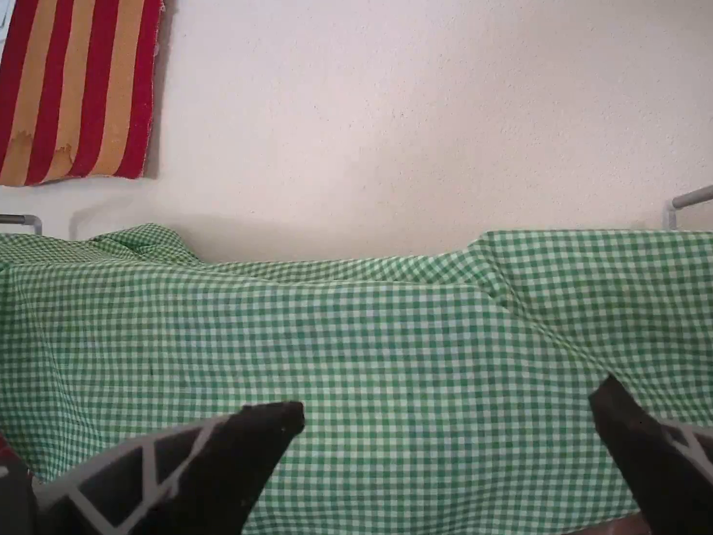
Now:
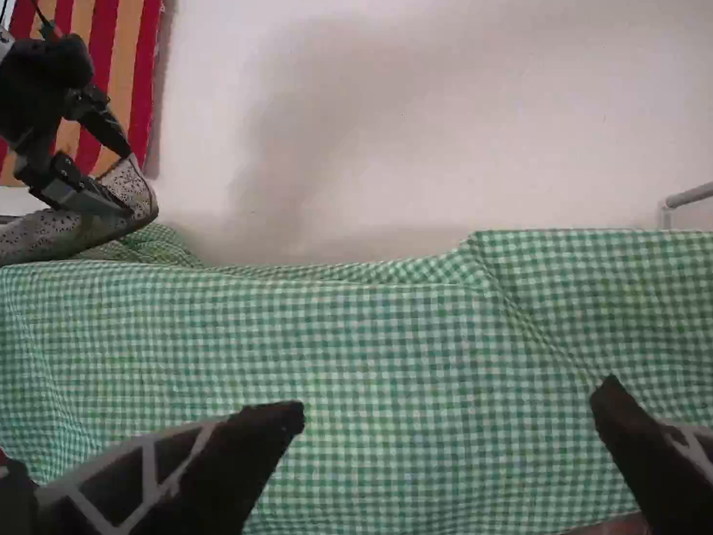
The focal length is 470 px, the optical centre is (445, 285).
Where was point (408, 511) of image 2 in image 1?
[413, 511]
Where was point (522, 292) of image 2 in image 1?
[533, 292]
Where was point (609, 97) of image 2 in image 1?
[611, 99]
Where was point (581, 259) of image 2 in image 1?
[593, 258]
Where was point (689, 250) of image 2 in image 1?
[701, 250]
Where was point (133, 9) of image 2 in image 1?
[135, 8]
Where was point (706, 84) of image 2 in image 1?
[708, 86]
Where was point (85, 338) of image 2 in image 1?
[91, 337]
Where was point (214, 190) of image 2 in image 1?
[216, 190]
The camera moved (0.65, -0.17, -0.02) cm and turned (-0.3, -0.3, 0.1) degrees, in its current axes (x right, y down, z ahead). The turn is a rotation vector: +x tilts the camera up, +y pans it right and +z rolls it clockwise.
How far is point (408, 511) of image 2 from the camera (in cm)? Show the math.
In image 1: (413, 511)
Lens distortion: too large to triangulate
Depth ≈ 23.3 cm
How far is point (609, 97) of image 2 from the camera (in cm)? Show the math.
In image 1: (611, 99)
Lens distortion: small
With the camera's turn undone = (611, 99) rotated by (0.3, 0.3, -0.1) degrees = (614, 96)
Parallax in x = 614 - 609 = 5 px, too small to triangulate
Depth ≈ 55.7 cm
